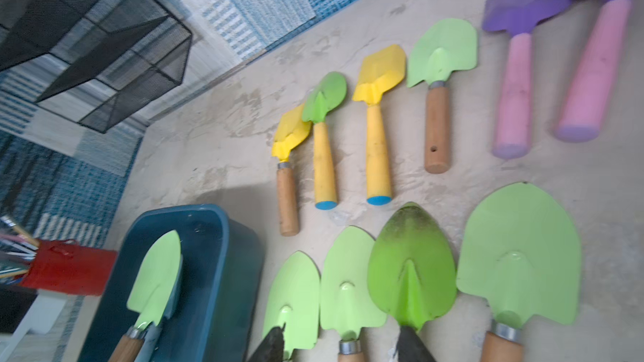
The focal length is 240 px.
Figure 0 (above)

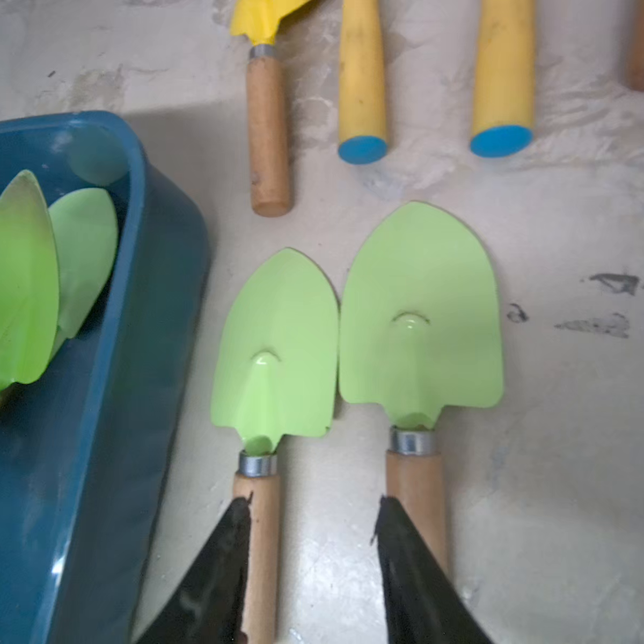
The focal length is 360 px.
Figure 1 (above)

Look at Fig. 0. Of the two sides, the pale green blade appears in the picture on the right.
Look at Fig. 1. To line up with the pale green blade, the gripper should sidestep right.
